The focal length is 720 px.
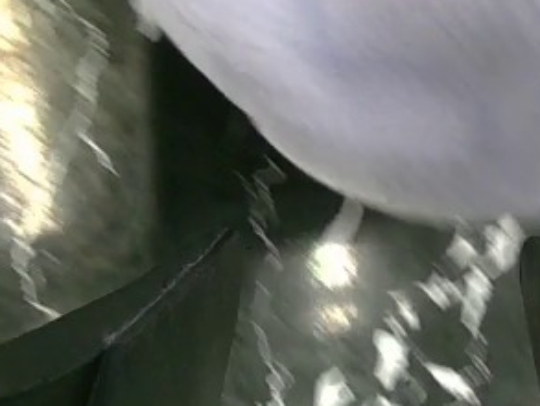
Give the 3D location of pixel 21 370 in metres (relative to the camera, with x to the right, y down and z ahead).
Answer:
(-0.026, 0.018, 0.084)

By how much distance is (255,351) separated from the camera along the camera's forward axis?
18.8cm

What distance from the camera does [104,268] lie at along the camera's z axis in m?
0.178

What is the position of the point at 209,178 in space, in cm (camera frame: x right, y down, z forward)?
(-1.4, -0.6, 17.3)

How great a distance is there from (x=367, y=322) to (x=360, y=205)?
0.032 m

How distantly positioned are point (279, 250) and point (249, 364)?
0.105 ft

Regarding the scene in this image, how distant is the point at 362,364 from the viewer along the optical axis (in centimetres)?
19.2

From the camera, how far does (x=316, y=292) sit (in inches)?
7.27

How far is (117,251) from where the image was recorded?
0.177 metres

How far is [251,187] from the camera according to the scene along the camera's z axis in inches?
6.88

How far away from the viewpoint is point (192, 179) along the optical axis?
173 mm

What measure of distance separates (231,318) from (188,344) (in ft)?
0.099

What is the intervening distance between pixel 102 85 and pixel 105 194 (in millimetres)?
25

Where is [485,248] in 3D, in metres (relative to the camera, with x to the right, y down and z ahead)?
(0.057, 0.012, 0.184)

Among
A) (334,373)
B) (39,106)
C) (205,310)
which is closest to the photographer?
(205,310)

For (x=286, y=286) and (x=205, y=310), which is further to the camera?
(x=286, y=286)

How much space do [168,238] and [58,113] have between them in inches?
1.48

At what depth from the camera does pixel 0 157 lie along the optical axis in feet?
0.552

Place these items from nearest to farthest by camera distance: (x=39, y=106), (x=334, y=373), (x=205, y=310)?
(x=205, y=310) → (x=39, y=106) → (x=334, y=373)

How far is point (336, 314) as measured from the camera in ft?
0.613
